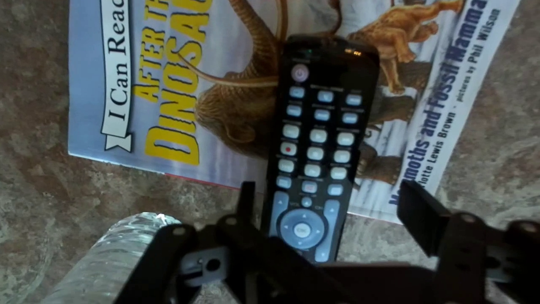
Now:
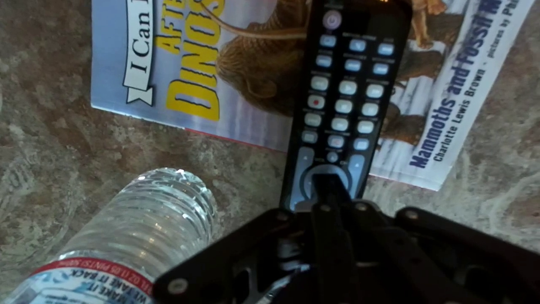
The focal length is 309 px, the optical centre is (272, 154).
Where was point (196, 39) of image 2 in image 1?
[174, 88]
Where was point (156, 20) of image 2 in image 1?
[134, 70]
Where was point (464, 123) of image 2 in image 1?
[439, 162]
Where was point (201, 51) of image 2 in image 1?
[179, 99]
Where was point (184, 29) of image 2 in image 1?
[162, 79]
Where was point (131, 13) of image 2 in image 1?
[109, 64]
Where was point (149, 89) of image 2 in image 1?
[128, 136]
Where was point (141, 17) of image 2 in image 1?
[118, 68]
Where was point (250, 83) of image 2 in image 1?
[229, 128]
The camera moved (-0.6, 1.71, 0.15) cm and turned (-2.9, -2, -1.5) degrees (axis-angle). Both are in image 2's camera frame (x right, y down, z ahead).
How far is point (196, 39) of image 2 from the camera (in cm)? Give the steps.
Same point in image 1: (174, 88)
Lens distortion: small
Without the rotation = (174, 88) rotated by (2.9, 2, 1.5) degrees = (187, 70)
Disparity in y = 70 - 39 = 31 px
Pixels from centre = 70 - 154 = -84 px
Depth = (focal length * move down - pixels from centre * move ahead) / disparity = (309 * 1.71 - (-84) * 0.15) / 31 = (528.39 - (-12.6)) / 31 = 540.99 / 31 = 17.5 cm
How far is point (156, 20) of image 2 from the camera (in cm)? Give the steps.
Same point in image 1: (134, 70)
Lens distortion: small
Without the rotation = (134, 70) rotated by (2.9, 2, 1.5) degrees = (147, 51)
Disparity in y = 51 - 20 = 31 px
Pixels from centre = 51 - 154 = -103 px
Depth = (focal length * move down - pixels from centre * move ahead) / disparity = (309 * 1.71 - (-103) * 0.15) / 31 = (528.39 - (-15.45)) / 31 = 543.84 / 31 = 17.5 cm
